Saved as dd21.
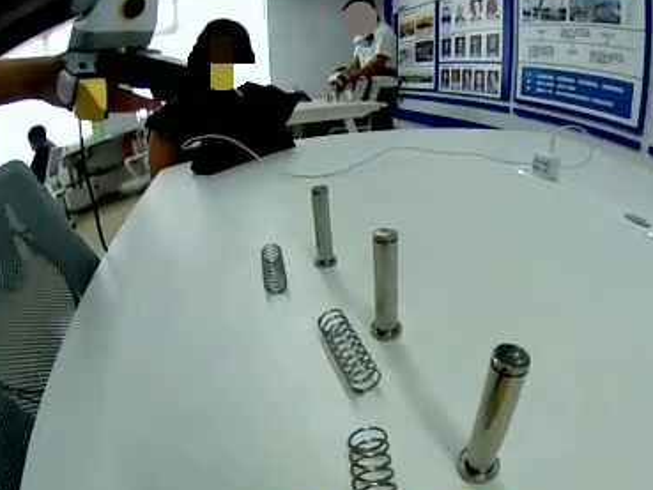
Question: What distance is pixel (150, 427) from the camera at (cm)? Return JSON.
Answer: {"result_cm": 14.8}

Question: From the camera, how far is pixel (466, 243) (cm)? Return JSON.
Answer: {"result_cm": 29.1}

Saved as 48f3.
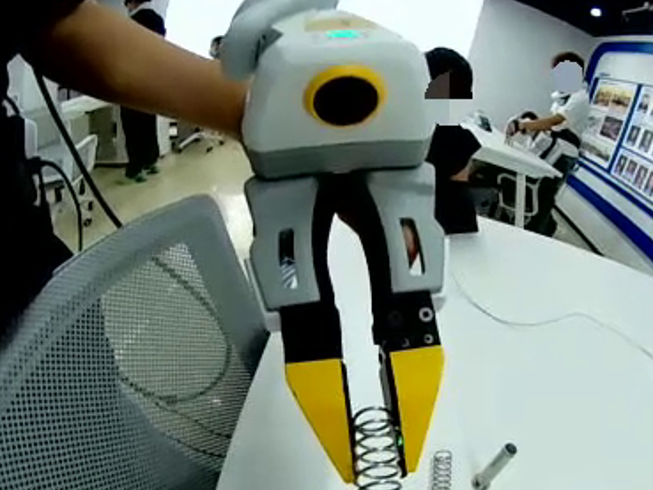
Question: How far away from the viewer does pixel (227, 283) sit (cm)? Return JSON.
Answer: {"result_cm": 35.9}

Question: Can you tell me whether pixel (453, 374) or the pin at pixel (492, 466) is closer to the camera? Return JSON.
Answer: {"result": "pin at pixel (492, 466)"}

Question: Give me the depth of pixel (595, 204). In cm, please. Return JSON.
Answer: {"result_cm": 310.8}

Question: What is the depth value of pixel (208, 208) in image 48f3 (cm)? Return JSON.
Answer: {"result_cm": 33.7}

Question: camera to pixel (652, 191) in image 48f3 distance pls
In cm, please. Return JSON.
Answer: {"result_cm": 222.7}

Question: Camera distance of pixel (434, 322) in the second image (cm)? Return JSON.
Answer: {"result_cm": 13.7}

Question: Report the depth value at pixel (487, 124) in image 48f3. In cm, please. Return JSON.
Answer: {"result_cm": 310.1}

